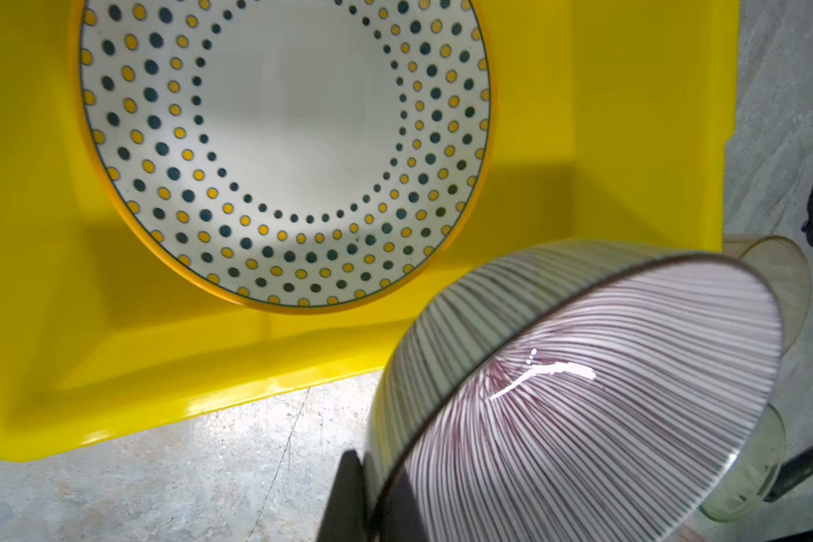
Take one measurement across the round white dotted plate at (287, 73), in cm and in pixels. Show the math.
Physical size ≈ 19.9 cm
Edge pixels: (83, 103), (490, 103)
Size in pixels = 490 - 83 = 407 px
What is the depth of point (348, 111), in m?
0.226
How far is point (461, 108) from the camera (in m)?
0.226
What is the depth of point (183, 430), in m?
0.252
